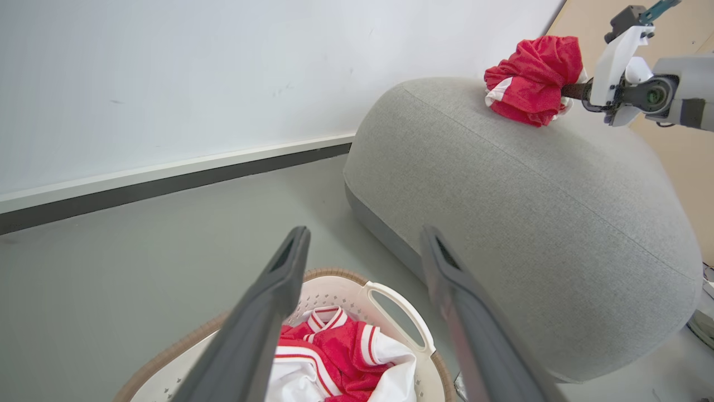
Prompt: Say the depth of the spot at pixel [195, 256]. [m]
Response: 0.473

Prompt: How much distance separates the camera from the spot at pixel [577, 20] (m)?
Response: 1.255

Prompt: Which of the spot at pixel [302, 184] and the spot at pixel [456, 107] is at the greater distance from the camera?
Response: spot at pixel [302, 184]

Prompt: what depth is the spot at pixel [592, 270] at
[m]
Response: 0.330

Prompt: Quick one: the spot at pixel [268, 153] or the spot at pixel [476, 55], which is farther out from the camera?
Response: spot at pixel [476, 55]

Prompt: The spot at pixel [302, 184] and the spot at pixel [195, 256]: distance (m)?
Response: 0.313

